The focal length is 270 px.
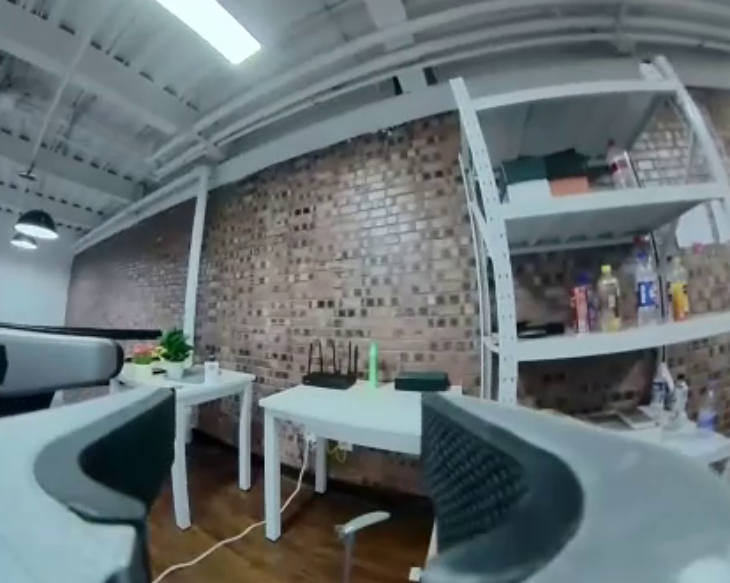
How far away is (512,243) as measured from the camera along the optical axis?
130.7cm

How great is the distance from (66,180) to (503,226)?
413.6 cm

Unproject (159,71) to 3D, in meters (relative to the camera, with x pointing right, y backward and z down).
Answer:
(-1.486, -1.214, -1.712)

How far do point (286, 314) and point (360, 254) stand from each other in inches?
25.59

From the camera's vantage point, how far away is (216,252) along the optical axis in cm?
204.7

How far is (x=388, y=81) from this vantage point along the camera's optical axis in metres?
1.679

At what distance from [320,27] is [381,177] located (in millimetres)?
1121

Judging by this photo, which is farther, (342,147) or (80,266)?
(80,266)

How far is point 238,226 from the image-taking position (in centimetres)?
198.5

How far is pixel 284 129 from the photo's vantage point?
1.929 meters

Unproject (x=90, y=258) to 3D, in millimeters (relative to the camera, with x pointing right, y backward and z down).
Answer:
(-5054, -3258, -500)

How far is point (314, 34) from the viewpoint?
1.299 m

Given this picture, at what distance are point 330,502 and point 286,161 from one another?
239.9cm

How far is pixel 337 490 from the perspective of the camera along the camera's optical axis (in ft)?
4.953

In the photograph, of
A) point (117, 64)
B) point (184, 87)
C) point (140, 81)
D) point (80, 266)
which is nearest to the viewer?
point (117, 64)

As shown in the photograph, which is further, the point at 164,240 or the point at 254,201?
the point at 164,240

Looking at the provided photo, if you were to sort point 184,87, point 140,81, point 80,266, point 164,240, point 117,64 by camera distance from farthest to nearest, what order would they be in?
1. point 80,266
2. point 164,240
3. point 184,87
4. point 140,81
5. point 117,64

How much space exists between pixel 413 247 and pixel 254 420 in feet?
5.295

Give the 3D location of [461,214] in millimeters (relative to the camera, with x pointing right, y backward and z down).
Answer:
(547, -1463, -417)

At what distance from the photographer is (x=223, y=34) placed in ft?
2.513

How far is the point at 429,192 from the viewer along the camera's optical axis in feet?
5.003

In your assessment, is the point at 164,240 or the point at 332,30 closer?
the point at 332,30

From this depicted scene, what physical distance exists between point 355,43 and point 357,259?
127.8 centimetres
